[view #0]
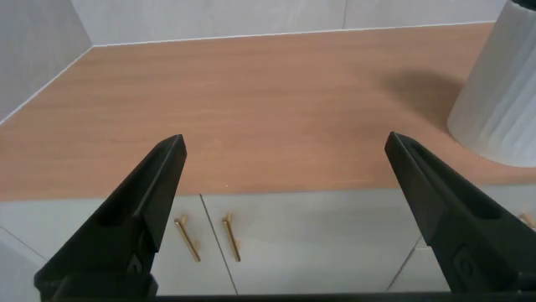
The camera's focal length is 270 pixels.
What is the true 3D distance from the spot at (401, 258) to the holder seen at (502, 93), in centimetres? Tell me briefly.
That's roughly 41.9 cm.
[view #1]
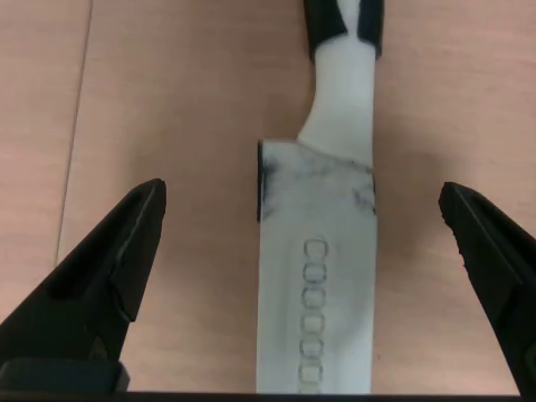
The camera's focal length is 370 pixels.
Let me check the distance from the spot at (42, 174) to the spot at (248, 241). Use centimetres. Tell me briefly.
9.8 cm or so.
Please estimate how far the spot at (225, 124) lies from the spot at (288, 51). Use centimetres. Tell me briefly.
roughly 4.5 cm
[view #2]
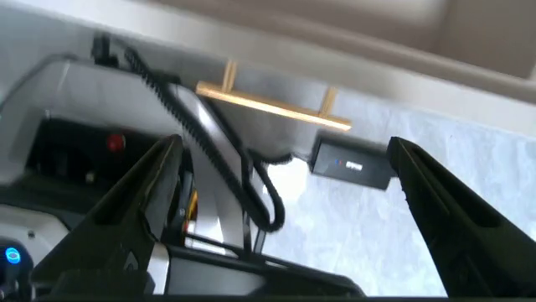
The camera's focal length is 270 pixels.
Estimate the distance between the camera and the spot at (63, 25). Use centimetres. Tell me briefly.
That's 66.3 cm.
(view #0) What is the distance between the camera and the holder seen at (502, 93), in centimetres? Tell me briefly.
37.2 cm.
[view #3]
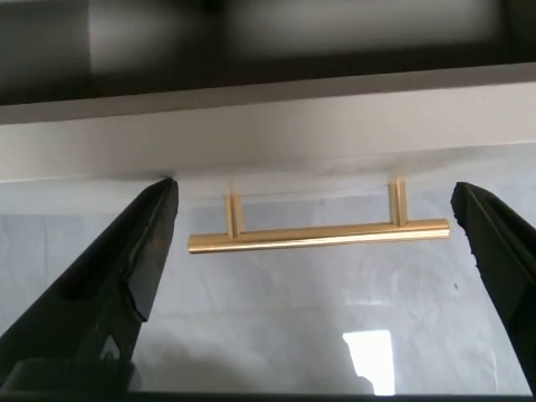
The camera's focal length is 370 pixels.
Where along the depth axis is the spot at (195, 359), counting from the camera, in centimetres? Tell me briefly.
Looks like 29.2 cm.
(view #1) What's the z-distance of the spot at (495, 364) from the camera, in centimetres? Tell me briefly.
About 15.5 cm from the camera.
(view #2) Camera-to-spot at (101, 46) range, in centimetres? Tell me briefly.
It's roughly 44.1 cm from the lens.
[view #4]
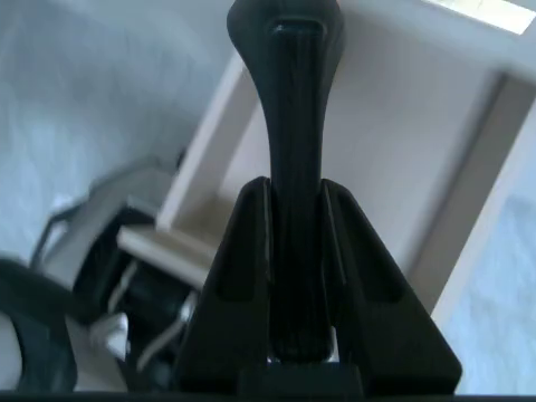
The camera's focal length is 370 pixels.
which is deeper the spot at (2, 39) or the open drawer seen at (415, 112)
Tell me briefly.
Farther: the spot at (2, 39)
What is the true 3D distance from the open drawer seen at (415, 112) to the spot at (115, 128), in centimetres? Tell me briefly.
Just about 84.6 cm.
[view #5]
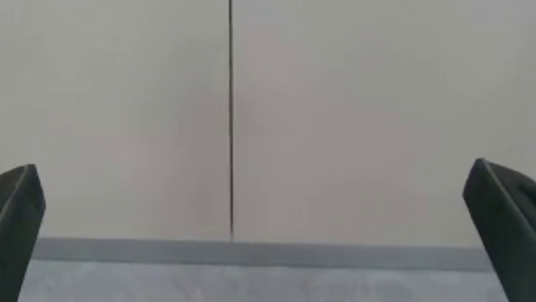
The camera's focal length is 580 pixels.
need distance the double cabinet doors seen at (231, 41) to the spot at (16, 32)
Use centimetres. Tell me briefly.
roughly 24.9 cm
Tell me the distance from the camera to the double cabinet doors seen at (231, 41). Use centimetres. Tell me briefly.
Approximately 67.6 cm.
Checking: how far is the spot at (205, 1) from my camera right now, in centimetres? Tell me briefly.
About 64.3 cm.
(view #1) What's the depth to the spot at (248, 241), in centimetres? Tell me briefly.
That's 16.2 cm.
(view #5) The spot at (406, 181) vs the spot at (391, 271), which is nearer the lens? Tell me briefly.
Closer: the spot at (406, 181)
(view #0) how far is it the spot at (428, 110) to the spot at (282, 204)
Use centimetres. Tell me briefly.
I get 34.2 cm.
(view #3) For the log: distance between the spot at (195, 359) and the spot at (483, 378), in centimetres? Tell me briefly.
About 22.8 cm, straight-line.
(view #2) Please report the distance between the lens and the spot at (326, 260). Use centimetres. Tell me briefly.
It's roughly 86.0 cm from the lens.
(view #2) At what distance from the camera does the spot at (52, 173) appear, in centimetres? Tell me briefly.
Roughly 47.8 cm from the viewpoint.
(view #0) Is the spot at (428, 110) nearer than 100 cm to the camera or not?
Yes.
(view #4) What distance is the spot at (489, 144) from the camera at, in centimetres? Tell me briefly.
49.3 cm or so.
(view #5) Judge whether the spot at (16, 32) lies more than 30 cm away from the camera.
Yes.
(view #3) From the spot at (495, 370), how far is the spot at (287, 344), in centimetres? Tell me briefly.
Close to 16.5 cm.
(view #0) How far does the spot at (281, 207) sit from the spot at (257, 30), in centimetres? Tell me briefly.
About 61.4 cm.
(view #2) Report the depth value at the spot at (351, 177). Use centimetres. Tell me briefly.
About 72.9 cm.
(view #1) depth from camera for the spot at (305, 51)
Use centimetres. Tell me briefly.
16.8 cm or so.
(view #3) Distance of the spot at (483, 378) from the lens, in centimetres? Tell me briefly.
27.5 cm from the camera.
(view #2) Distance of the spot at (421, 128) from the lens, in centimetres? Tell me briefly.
Roughly 70.0 cm.
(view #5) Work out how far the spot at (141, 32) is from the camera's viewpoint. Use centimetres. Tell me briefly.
Looks like 66.3 cm.
